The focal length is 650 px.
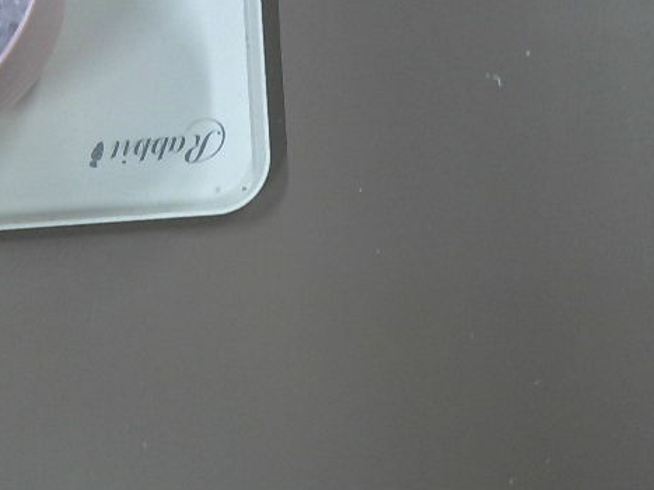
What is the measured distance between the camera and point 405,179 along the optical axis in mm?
406

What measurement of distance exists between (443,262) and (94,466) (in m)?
0.25

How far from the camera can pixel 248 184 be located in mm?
406

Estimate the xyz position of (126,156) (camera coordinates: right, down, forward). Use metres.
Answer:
(-0.127, -0.056, 0.411)

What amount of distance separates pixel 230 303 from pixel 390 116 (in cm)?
15.4

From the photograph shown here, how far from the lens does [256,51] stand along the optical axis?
1.355 ft

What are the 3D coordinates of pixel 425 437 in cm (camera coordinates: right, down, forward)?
(5.9, 11.6, 39.5)

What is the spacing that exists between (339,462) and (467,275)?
13.8cm

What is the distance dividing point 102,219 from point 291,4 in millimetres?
182

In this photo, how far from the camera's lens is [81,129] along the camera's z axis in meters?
0.41

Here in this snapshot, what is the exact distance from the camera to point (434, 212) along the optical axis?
40.4 centimetres

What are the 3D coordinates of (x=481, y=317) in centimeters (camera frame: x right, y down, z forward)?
(9.4, 4.4, 39.9)

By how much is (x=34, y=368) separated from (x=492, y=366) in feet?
0.93

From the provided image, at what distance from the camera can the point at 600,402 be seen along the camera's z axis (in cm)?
39.3

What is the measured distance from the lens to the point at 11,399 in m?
0.41

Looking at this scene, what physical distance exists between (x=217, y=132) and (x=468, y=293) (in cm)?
18.6

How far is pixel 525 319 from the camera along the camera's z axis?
0.40m

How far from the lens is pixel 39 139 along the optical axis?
1.358 feet
